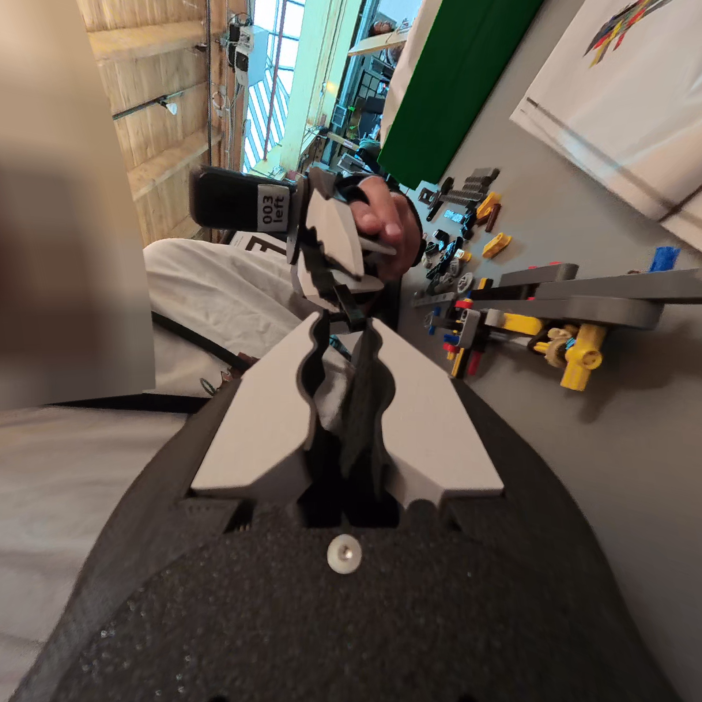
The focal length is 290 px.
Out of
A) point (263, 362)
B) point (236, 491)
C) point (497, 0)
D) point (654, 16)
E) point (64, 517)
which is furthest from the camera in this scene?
point (497, 0)

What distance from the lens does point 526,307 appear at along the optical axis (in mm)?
142

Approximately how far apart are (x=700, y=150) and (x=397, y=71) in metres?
0.41

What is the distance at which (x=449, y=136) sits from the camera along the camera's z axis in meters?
0.42

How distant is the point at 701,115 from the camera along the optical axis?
0.10 metres

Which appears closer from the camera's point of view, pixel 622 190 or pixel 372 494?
pixel 622 190

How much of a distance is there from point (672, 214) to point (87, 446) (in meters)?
0.40

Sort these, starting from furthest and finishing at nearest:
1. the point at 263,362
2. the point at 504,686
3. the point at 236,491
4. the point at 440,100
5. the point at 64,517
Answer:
the point at 440,100 → the point at 64,517 → the point at 263,362 → the point at 236,491 → the point at 504,686

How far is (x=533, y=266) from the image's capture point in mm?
166

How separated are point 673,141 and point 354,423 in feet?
1.03

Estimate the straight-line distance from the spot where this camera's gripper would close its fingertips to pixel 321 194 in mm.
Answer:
100

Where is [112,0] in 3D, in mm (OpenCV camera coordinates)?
(-2184, -3203, 2692)

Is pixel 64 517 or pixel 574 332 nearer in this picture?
pixel 574 332

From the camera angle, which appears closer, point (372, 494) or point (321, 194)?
point (321, 194)

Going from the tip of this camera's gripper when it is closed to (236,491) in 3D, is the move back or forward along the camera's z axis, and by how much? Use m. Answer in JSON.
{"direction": "back", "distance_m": 0.089}

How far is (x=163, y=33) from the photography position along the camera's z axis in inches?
125.29

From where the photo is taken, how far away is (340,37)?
4918mm

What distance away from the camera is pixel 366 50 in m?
1.05

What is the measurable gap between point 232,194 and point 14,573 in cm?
30.8

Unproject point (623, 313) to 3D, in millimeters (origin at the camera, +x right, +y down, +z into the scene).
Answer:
(82, -11, 89)

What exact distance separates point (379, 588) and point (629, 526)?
3.81 inches

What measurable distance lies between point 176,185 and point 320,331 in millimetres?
5505

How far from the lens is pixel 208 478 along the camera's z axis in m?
0.07

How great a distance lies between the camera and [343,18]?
482.0 centimetres

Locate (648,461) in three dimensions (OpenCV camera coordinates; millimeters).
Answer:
(95, 35, 94)

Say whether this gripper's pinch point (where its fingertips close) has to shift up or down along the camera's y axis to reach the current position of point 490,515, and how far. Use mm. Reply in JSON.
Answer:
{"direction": "down", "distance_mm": 48}

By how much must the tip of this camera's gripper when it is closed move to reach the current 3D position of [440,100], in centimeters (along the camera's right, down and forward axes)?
(12.0, -31.7, 23.9)
